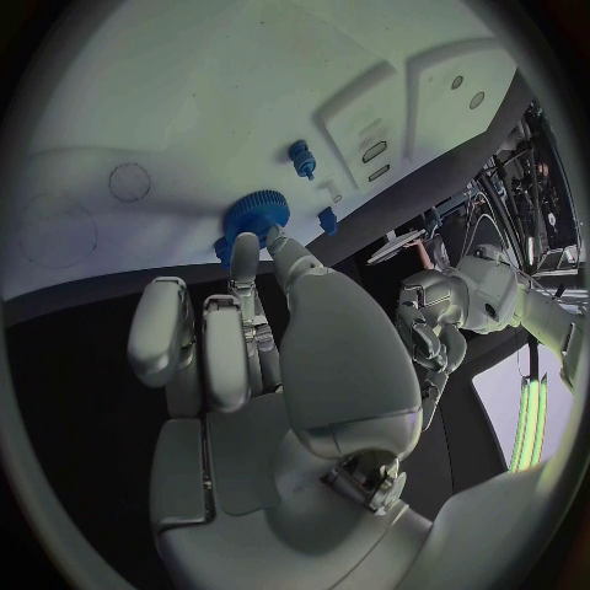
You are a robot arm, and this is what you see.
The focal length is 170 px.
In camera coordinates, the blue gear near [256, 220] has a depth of 12cm.
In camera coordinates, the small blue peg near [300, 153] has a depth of 9cm.
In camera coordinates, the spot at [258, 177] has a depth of 10cm.
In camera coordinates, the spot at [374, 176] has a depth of 14cm.
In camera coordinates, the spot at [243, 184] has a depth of 10cm.
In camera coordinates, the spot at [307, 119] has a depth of 7cm.
